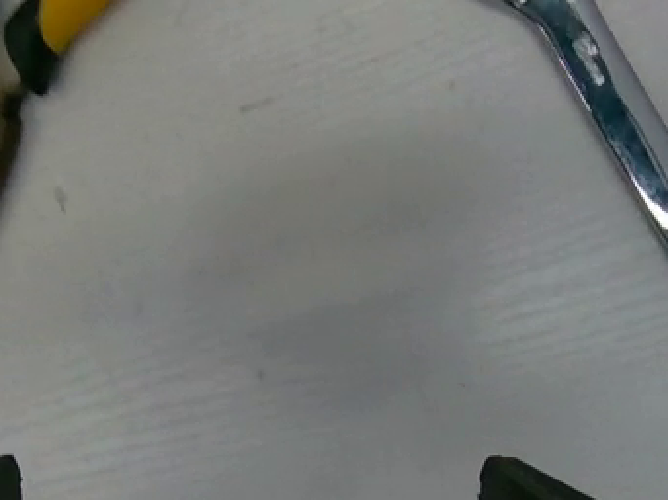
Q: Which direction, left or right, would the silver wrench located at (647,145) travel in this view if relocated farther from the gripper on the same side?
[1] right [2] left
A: [1] right
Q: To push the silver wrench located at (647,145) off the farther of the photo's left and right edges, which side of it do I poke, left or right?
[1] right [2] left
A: [1] right
